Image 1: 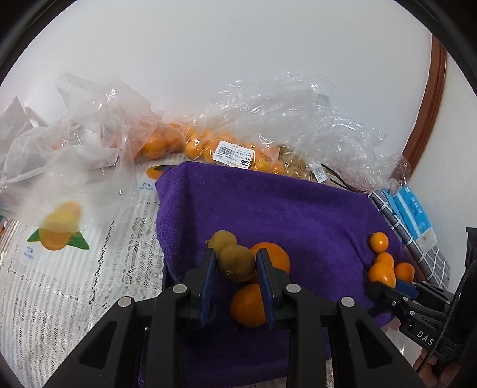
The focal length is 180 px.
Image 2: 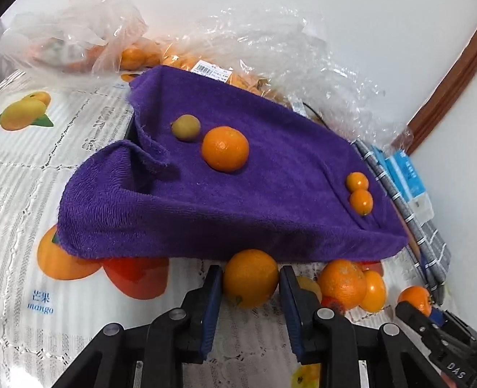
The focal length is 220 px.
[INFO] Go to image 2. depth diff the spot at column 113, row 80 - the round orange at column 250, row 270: 11.6 cm
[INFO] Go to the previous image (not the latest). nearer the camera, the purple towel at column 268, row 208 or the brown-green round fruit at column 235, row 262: the brown-green round fruit
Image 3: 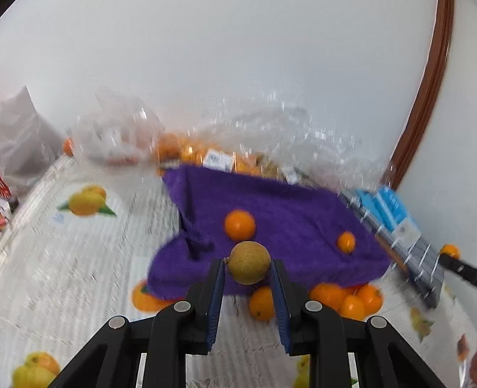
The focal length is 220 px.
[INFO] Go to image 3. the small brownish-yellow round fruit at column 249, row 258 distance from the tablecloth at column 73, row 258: 19.4 cm
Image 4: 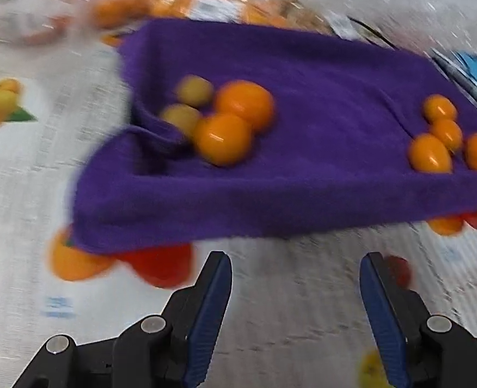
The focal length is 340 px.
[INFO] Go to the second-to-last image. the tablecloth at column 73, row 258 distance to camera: 17.5 cm
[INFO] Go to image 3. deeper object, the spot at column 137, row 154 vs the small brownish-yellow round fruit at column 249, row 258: the spot at column 137, row 154
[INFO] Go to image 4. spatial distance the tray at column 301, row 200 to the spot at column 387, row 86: 23.1 cm
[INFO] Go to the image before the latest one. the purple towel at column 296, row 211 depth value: 38.3 cm
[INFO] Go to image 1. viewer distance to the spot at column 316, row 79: 29.4 cm
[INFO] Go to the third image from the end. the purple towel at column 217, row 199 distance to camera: 16.5 cm
